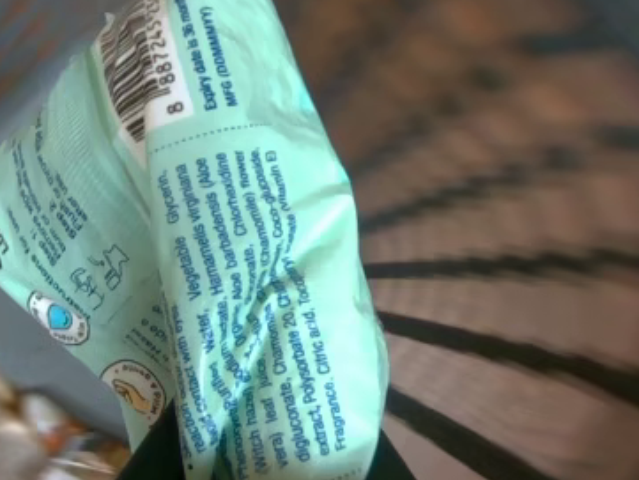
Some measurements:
Where along the depth axis is the spot at (361, 394), counting from the camera in mm? Answer: Roughly 74 mm.
Work out how far the spot at (75, 243) is from the spot at (361, 394). (Unit: mm) Answer: Roughly 47 mm.
Estimate the distance from the camera to the spot at (223, 436). (Unit: mm) Answer: Roughly 73 mm.
In this picture, how far from the camera is the spot at (76, 190) in mm? Answer: Roughly 82 mm.
